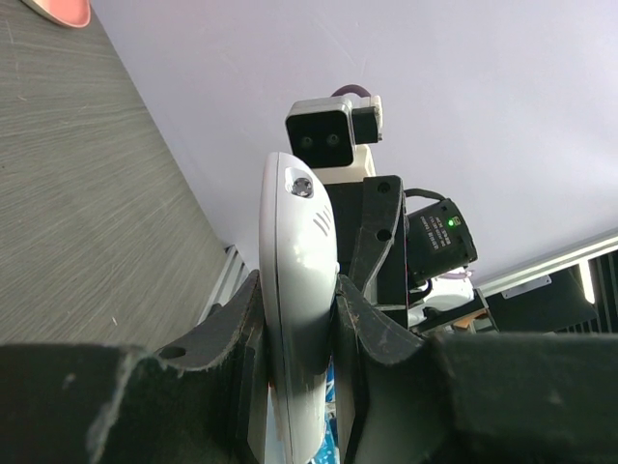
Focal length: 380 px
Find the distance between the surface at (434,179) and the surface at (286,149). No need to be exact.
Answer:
29 cm
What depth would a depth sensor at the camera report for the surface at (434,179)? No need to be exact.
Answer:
72 cm
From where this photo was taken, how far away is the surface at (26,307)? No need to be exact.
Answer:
28 cm
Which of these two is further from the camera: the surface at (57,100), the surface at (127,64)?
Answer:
the surface at (127,64)
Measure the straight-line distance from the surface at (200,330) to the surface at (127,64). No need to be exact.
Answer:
67 cm
